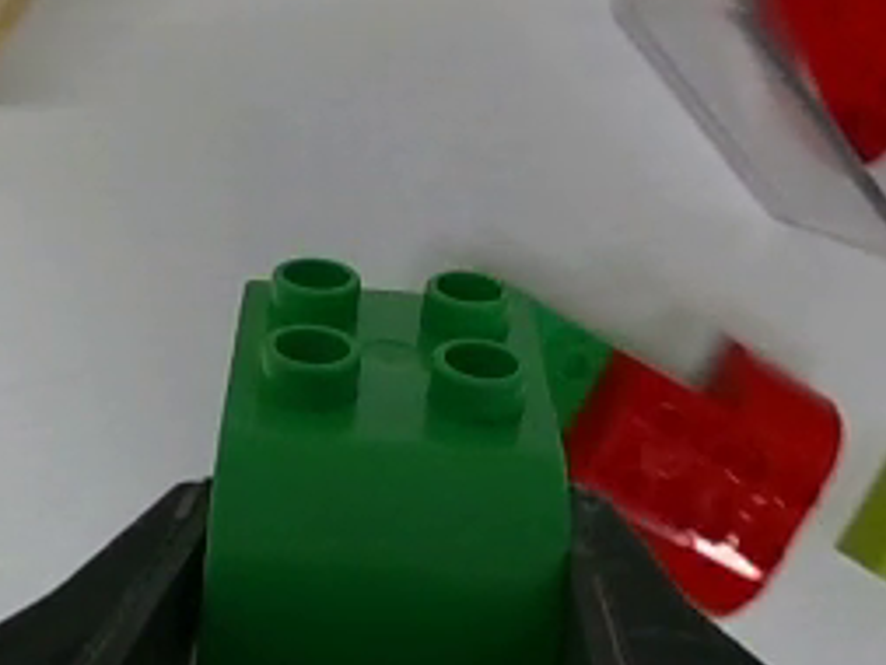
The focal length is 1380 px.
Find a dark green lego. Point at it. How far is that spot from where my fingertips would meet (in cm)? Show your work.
Where the fingertips would meet: pixel (361, 523), depth ≈ 14.9 cm
Dark green lego: pixel (379, 491), depth ≈ 12.8 cm
Forward = object depth - fingertip depth = 12.8 - 14.9 = -2.1 cm
Right of the fingertips ≈ 0.3 cm
Down from the fingertips ≈ -0.5 cm
Distance = sqrt(forward^2 + right^2 + down^2) = sqrt((-2.1)^2 + 0.3^2 + (-0.5)^2) = 2.2 cm
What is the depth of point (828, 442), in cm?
32.5
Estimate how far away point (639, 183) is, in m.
0.324
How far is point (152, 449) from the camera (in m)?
0.307
